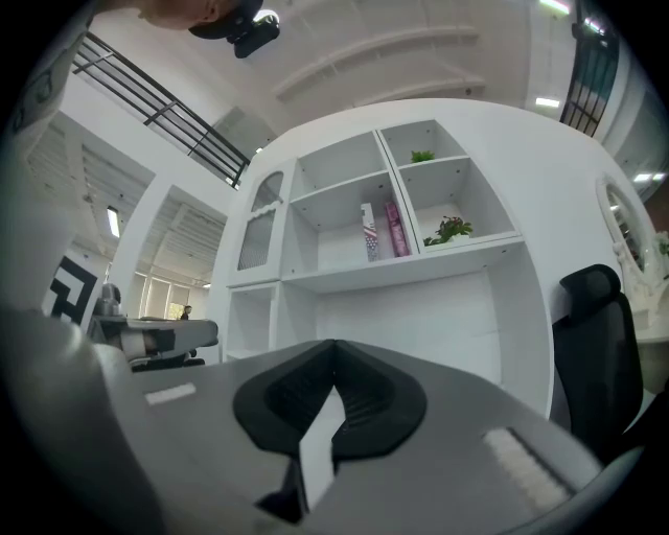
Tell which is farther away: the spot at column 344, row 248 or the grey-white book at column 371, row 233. Farther: the spot at column 344, row 248
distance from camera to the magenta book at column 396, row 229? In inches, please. Maybe 18.8 in.
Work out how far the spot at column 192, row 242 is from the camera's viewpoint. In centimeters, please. It's roughly 249.2 cm from the lens.
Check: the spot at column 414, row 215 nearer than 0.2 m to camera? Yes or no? no
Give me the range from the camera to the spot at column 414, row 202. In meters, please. 0.594 m from the camera.
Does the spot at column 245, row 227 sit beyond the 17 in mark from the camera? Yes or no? yes
